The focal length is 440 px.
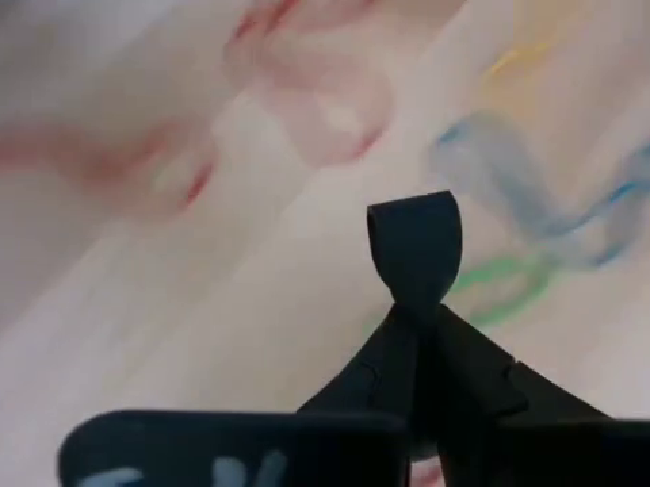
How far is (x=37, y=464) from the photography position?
0.162 m

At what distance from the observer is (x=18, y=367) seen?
0.168 metres

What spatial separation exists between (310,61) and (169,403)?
0.501 ft

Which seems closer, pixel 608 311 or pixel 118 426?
pixel 118 426

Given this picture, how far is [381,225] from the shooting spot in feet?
0.318

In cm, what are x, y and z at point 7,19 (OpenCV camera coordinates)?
(-13.0, -9.3, 19.4)

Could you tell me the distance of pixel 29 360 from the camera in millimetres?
169

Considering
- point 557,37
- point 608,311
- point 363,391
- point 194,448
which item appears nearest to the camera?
point 194,448

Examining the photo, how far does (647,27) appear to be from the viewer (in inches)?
8.24

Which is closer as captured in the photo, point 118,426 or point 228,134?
point 118,426

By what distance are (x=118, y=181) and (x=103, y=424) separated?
0.538 ft

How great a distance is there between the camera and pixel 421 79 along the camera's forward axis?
198 mm

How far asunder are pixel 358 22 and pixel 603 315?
0.172m

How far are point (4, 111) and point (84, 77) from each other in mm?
33

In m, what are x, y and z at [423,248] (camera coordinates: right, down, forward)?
(0.022, 0.001, 0.096)

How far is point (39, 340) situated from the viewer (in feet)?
0.558

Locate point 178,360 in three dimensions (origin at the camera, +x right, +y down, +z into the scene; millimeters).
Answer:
(-55, 44, 171)

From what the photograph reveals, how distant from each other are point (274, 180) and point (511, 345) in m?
0.121

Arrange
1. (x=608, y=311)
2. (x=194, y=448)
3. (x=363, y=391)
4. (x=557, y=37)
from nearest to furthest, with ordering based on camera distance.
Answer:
(x=194, y=448)
(x=363, y=391)
(x=608, y=311)
(x=557, y=37)

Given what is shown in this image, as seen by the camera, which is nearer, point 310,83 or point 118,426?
point 118,426

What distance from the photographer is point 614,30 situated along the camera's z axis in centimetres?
20.8

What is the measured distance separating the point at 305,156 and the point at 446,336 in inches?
4.81

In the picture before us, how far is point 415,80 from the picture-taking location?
0.197m
